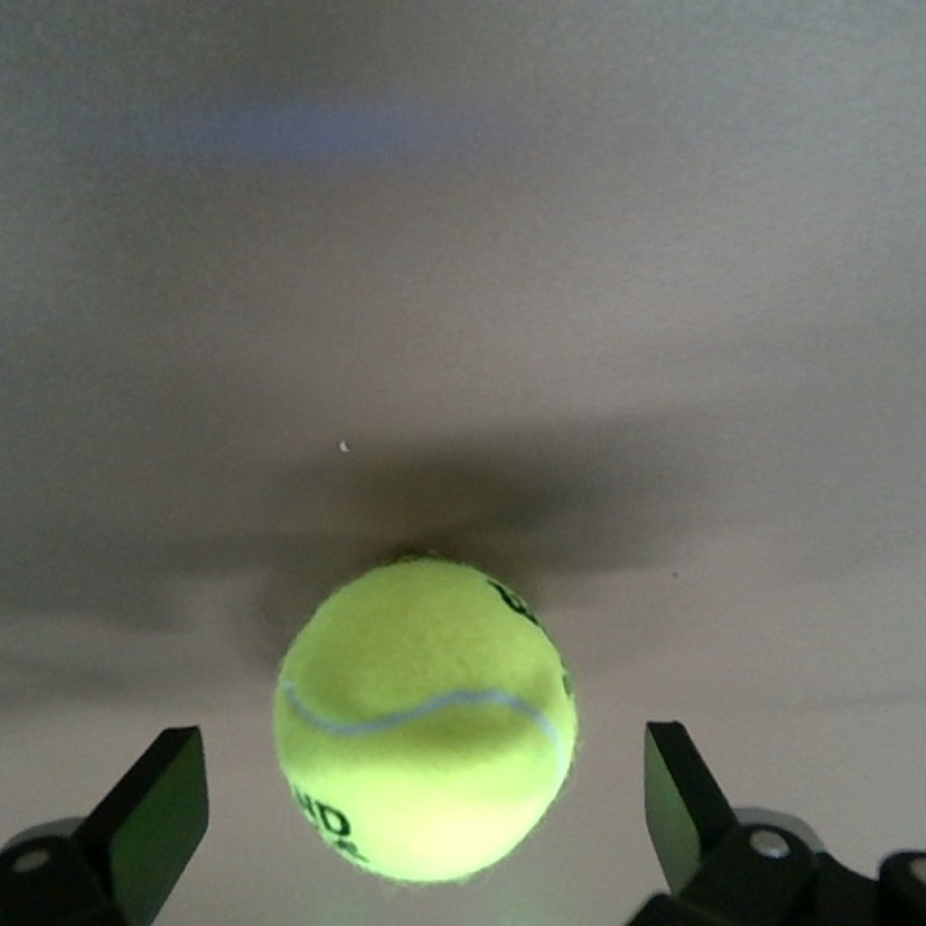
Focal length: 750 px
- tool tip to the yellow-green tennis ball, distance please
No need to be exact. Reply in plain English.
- That's about 26 millimetres.
